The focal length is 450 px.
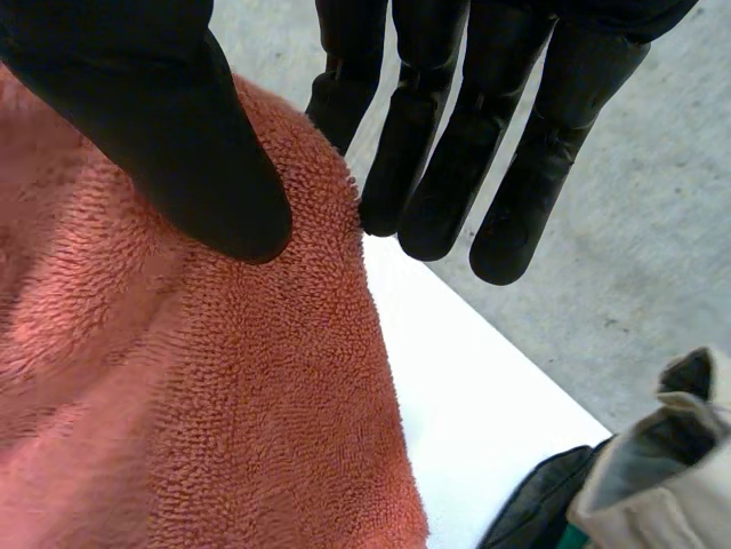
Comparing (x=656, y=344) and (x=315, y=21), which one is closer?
(x=656, y=344)

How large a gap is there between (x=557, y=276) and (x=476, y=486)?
31.4 cm

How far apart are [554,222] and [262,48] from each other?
1.751 ft

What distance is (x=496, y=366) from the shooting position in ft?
1.731

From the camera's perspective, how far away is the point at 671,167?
0.488m

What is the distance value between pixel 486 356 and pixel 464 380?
3.29 inches

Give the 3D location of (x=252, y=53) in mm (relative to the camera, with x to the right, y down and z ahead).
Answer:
(-180, -361, 744)

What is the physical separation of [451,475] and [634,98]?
44.5 centimetres

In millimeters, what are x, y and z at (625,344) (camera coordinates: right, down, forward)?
(319, 89, 540)

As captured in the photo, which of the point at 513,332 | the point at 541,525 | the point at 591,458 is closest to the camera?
the point at 541,525

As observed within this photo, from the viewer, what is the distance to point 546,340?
58.6 cm

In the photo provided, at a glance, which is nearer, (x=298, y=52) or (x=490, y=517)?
(x=490, y=517)

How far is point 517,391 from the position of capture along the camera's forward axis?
508 mm

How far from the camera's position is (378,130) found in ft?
2.151

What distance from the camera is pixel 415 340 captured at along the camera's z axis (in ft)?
1.537

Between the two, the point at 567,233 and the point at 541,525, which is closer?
the point at 541,525

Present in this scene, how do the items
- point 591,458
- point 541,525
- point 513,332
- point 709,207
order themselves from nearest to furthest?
1. point 541,525
2. point 591,458
3. point 709,207
4. point 513,332

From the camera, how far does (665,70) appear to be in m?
0.476

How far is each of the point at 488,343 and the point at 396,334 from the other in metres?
0.168

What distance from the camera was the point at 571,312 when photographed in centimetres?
56.5

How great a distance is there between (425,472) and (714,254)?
0.404 metres

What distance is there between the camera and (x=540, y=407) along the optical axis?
50.9 centimetres

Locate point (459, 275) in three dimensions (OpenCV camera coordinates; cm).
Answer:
(13.7, 0.6, 63.1)
